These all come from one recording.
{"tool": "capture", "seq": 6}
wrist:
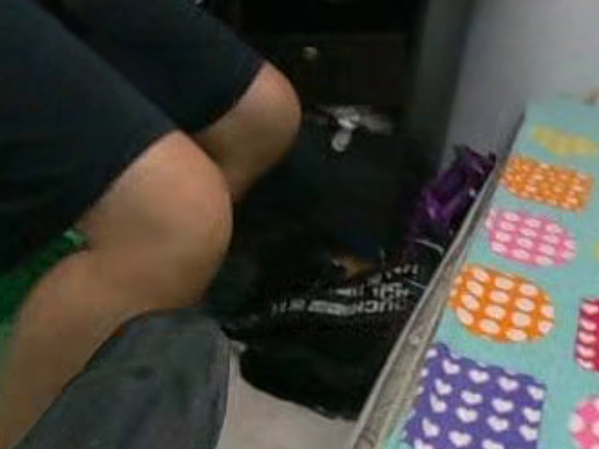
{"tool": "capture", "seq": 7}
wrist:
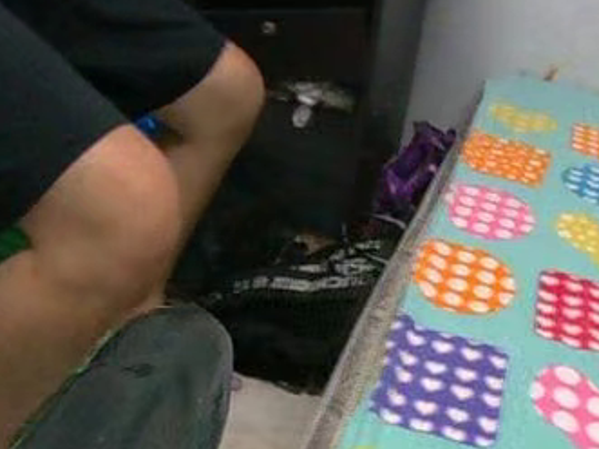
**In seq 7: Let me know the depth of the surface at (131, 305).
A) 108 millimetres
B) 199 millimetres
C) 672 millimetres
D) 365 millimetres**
C

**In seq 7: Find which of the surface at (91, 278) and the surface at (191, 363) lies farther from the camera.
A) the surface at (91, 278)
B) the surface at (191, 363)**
A

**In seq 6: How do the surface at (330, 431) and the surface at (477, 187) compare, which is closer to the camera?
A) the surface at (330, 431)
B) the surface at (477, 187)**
A

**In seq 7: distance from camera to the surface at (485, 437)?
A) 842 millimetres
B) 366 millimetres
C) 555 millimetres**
C

